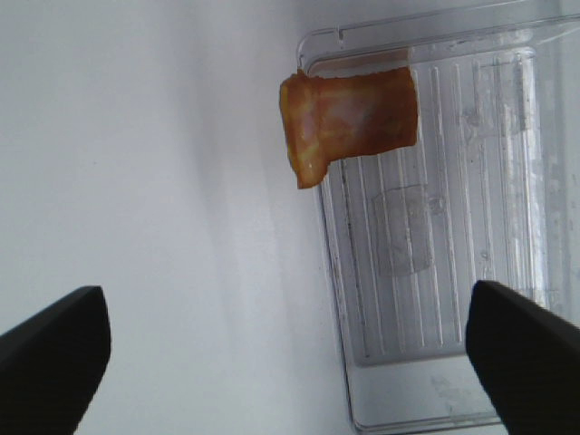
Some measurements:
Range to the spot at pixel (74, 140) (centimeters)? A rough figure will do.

Looks like 25 centimeters.

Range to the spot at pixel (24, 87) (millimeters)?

It's roughly 250 millimeters from the lens.

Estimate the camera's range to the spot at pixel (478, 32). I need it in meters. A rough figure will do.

Estimated at 0.24 meters.

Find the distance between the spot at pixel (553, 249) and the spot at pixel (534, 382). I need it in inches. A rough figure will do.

I'd say 8 inches.

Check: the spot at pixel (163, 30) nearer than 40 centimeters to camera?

yes

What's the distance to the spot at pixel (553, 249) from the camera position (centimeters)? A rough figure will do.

Looks like 26 centimeters.

